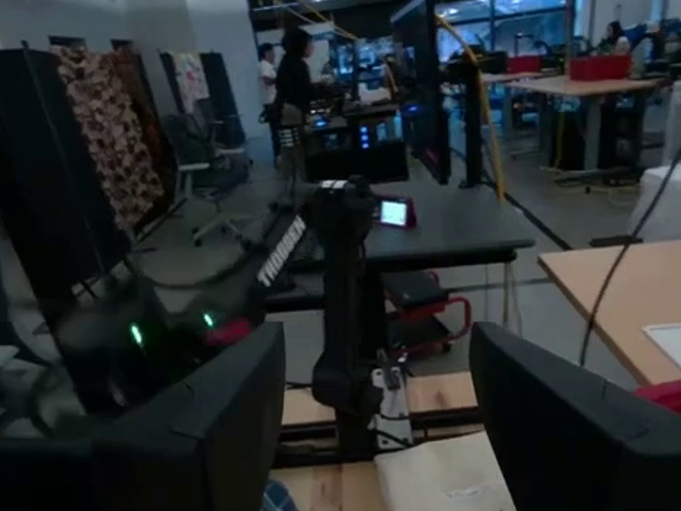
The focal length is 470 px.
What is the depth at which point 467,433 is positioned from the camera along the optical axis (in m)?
0.700

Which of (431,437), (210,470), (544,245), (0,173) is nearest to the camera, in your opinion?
(210,470)

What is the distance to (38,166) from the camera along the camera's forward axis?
9.715 ft

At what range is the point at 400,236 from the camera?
110.7cm

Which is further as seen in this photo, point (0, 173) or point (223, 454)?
point (0, 173)

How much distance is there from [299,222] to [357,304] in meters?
0.155

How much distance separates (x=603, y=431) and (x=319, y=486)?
0.681m

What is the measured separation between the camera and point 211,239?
3.886m

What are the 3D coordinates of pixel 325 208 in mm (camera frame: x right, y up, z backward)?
(-18, 55, -556)

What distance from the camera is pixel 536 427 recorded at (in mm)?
77

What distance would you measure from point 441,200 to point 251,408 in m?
1.276

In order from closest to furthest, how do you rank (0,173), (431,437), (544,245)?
(0,173) → (431,437) → (544,245)

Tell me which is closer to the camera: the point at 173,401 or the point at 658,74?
the point at 173,401

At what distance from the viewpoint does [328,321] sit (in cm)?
62.5

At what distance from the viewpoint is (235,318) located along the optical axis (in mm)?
436

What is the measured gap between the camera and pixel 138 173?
13.647 feet

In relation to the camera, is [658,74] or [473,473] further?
[658,74]

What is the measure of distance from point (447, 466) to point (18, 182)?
2.081ft

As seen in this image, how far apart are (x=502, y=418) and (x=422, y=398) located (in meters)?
0.749

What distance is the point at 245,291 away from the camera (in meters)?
0.459

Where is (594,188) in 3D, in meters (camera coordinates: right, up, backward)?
(2.078, 0.548, -3.852)

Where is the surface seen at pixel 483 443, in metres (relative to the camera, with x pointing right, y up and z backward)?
(0.199, -0.261, -0.652)

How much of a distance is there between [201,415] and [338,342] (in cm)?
57.4
